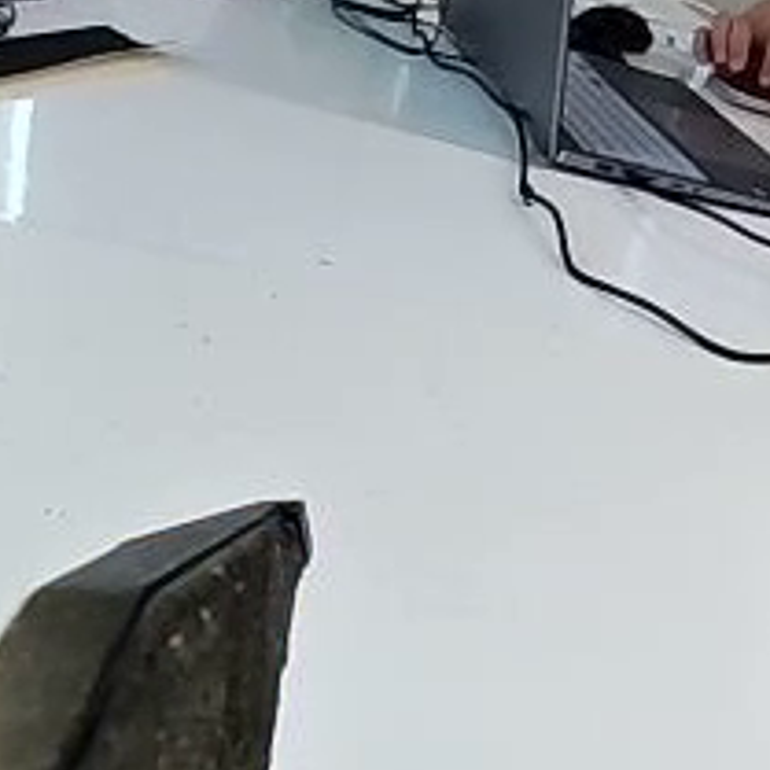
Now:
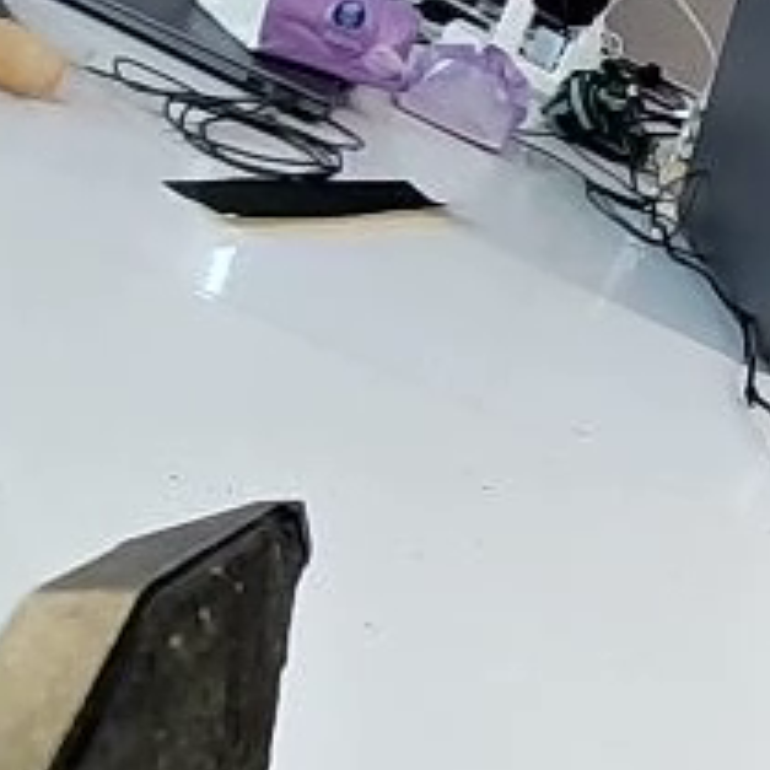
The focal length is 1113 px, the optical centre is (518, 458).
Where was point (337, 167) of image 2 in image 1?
[10, 21]
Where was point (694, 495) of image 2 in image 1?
[462, 307]
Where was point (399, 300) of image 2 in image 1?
[100, 158]
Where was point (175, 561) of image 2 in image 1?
on the gripper
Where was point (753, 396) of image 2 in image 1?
[528, 193]
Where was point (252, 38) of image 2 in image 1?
out of view
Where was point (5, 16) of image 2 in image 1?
out of view
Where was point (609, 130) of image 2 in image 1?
out of view
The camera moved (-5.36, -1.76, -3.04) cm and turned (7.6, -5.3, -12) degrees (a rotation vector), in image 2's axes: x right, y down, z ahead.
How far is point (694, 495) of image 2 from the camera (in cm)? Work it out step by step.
Same point in image 1: (462, 307)
Lens distortion: small
Without the rotation = (462, 307) rotated by (-7.6, 5.3, 12) degrees = (581, 457)
Shift in x = 581 - 694 = -113 px
Pixels from centre = 581 - 518 = 63 px
Depth = (focal length * move right - pixels from centre * move ahead) / shift = (1113 * (-5.36) - 63 * (-3.04)) / (-113) = (-5965.68 - (-191.52)) / (-113) = -5774.16 / (-113) = 51.1 cm
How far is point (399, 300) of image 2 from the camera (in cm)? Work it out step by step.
Same point in image 1: (100, 158)
Lens distortion: small
Without the rotation = (100, 158) rotated by (-7.6, 5.3, 12) degrees = (276, 252)
Shift in x = 276 - 399 = -123 px
Pixels from centre = 276 - 518 = -242 px
Depth = (focal length * move right - pixels from centre * move ahead) / shift = (1113 * (-5.36) - (-242) * (-3.04)) / (-123) = (-5965.68 - 735.68) / (-123) = -6701.36 / (-123) = 54.5 cm
